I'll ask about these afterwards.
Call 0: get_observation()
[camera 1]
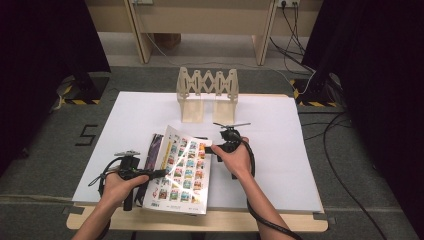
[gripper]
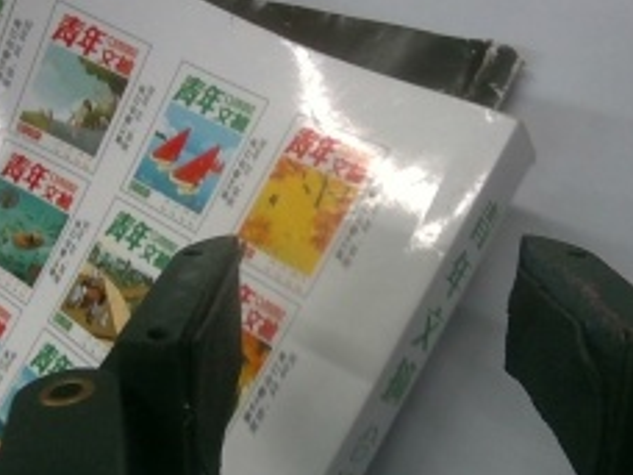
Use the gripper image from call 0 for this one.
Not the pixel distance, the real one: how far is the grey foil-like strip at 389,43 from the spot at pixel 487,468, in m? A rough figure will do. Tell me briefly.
Approximately 0.12 meters.

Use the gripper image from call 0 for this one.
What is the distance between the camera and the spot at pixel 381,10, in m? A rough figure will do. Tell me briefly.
It's about 0.19 meters away.

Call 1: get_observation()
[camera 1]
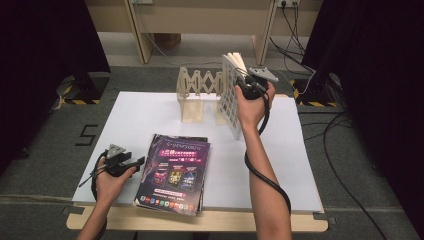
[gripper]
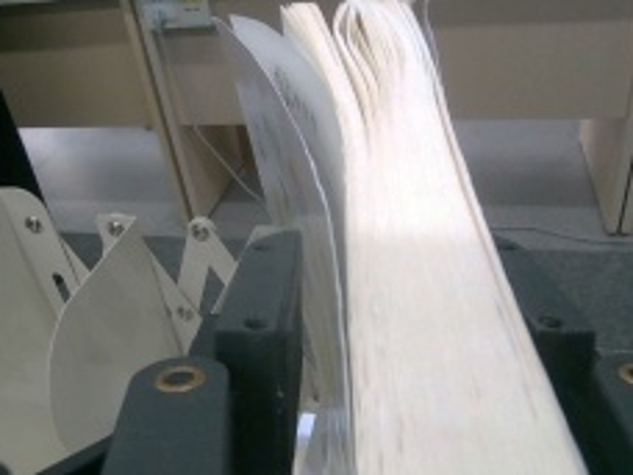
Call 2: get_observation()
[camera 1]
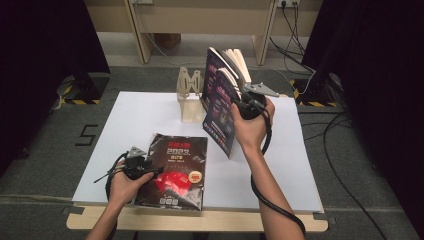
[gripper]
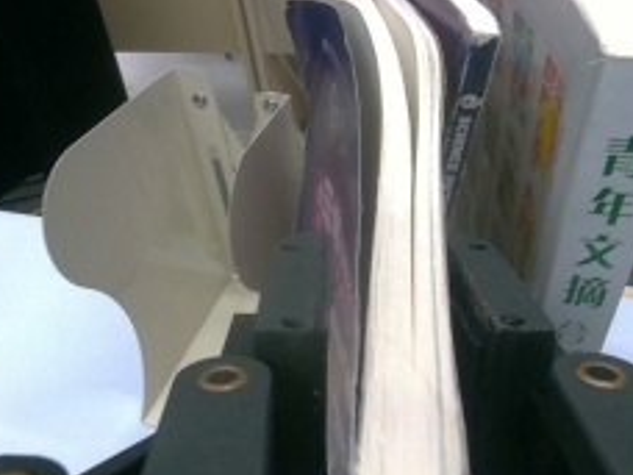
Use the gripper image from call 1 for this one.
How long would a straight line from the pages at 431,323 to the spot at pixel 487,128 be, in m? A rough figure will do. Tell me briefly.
They're about 2.18 meters apart.

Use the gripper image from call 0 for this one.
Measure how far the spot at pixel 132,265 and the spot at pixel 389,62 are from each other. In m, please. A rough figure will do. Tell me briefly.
They're about 0.09 meters apart.

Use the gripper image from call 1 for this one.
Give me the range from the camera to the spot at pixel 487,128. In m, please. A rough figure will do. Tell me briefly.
It's 2.14 meters away.

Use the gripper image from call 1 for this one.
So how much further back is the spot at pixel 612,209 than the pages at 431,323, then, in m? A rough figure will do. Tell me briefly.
1.49 meters.

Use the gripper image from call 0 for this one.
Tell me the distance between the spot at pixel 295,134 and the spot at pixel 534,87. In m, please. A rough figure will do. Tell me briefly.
Looks like 0.07 meters.

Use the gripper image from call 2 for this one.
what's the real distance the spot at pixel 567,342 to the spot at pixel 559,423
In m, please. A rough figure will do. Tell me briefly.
Approximately 0.08 meters.

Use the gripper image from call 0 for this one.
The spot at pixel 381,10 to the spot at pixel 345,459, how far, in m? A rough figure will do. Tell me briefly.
My estimate is 0.13 meters.

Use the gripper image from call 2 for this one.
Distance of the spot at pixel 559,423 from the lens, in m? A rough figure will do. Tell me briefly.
Approximately 0.07 meters.

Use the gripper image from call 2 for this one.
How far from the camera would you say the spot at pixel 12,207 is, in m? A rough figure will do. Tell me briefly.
Approximately 1.63 meters.

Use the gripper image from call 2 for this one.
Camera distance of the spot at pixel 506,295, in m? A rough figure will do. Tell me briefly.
Approximately 0.08 meters.

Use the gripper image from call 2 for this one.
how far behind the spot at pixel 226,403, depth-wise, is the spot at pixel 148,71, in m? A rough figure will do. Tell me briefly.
2.21 meters, approximately.

